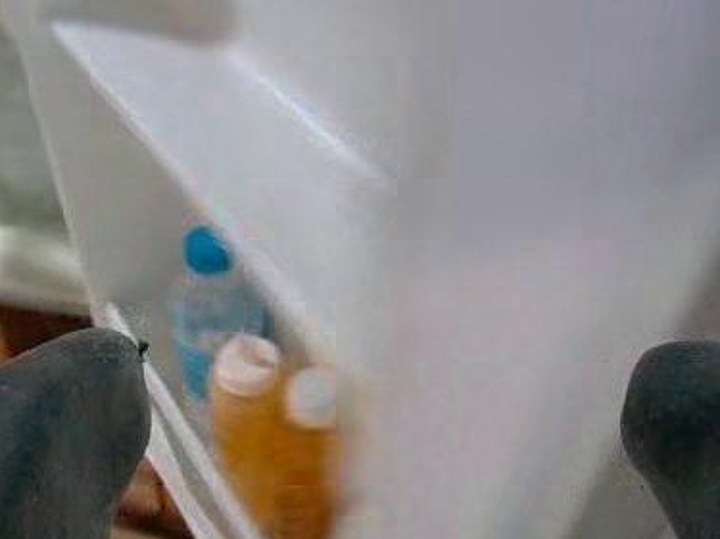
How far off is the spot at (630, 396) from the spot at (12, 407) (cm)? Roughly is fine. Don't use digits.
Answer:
Seven centimetres.
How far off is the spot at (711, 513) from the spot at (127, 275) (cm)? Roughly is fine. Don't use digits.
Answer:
Fifty-two centimetres.
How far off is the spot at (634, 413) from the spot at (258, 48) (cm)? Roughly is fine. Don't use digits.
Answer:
Thirty-eight centimetres.
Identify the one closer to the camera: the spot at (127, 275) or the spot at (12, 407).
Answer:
The spot at (12, 407).
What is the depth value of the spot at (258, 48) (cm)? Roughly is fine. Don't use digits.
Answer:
Forty-four centimetres.
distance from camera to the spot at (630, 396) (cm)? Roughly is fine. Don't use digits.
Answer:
Ten centimetres.
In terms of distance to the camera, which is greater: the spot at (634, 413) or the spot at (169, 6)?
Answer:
The spot at (169, 6).
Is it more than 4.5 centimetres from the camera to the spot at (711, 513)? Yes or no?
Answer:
Yes.
